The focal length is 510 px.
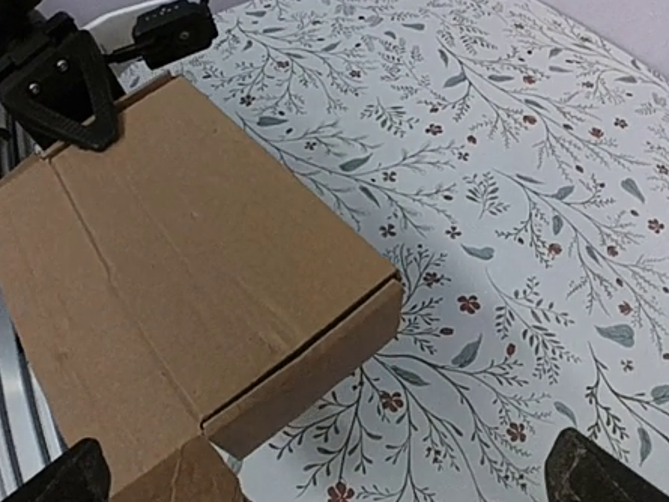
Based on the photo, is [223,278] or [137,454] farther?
[223,278]

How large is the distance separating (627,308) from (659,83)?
0.345 m

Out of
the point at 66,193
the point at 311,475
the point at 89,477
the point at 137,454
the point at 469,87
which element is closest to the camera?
the point at 89,477

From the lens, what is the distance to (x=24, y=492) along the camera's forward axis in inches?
2.75

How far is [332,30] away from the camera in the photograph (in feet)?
2.043

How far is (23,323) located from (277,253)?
0.376 feet

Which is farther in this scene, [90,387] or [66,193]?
[66,193]

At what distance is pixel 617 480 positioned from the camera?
0.073 meters

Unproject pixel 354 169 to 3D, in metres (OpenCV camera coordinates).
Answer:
(0.018, -0.075, 0.469)

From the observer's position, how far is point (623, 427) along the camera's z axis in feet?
1.010

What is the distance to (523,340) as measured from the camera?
1.171ft

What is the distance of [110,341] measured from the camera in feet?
0.603

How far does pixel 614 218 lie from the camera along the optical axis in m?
0.413

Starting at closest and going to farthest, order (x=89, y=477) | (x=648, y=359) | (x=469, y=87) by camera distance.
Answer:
1. (x=89, y=477)
2. (x=648, y=359)
3. (x=469, y=87)

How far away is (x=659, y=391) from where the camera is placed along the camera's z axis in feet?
1.045

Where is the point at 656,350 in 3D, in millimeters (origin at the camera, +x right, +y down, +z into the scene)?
(246, 81, 337)

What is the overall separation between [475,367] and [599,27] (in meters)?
0.522

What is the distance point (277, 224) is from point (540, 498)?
0.247m

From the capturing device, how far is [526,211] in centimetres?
42.6

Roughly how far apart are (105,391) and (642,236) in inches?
16.78

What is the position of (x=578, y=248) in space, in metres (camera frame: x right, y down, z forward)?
(0.204, 0.001, 0.399)

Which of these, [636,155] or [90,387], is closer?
[90,387]

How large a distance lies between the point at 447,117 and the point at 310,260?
0.359 metres
